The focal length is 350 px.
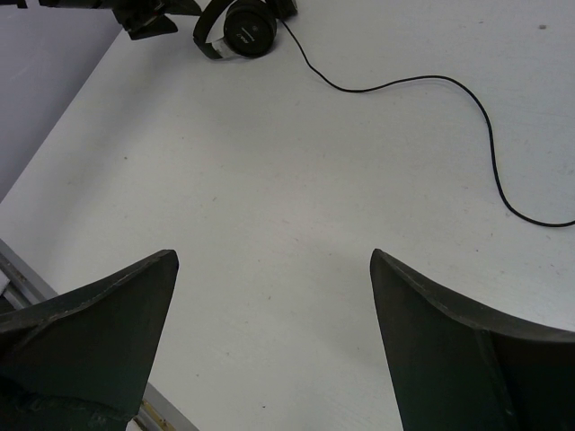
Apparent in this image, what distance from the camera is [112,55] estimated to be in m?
0.674

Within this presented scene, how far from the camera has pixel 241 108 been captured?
1.515 feet

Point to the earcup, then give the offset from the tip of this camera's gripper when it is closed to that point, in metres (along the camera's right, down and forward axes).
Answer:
(248, 27), offset (-0.044, -0.266, 0.301)

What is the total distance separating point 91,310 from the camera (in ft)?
0.278

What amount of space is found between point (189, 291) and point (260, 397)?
13.8cm

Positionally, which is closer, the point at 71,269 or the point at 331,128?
the point at 331,128

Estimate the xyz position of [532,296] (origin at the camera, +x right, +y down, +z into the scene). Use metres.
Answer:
(0.179, 0.056, 0.255)

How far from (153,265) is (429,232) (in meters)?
0.246

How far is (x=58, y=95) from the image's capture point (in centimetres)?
67.2

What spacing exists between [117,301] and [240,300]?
0.262 metres

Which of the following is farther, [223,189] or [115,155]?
[115,155]

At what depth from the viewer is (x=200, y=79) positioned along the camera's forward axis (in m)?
0.525

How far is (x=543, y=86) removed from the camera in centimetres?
31.1

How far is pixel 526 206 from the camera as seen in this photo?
280 mm

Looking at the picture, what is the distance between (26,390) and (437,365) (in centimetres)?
8.9

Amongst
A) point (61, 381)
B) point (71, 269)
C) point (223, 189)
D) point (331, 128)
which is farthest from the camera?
point (71, 269)

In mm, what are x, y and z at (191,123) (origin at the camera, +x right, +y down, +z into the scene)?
(-135, -137, 492)

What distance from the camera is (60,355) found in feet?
0.240
